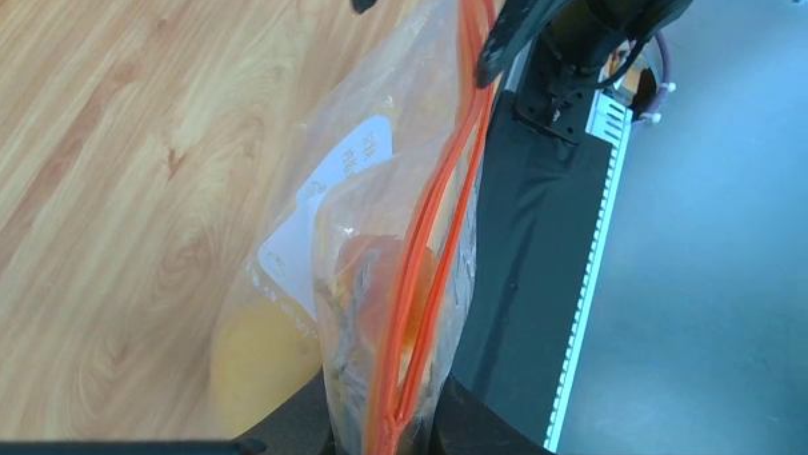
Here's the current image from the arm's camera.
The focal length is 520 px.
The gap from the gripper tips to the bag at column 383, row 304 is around 57 mm.
